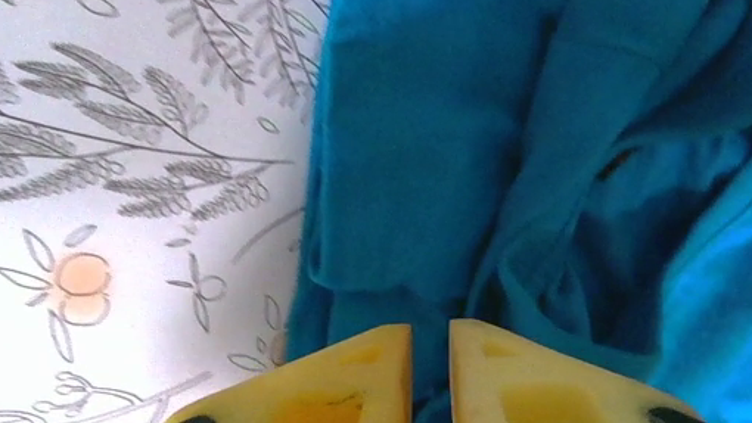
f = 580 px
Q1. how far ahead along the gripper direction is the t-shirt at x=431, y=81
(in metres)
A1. 0.080 metres.

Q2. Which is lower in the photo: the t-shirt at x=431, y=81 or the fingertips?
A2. The fingertips.

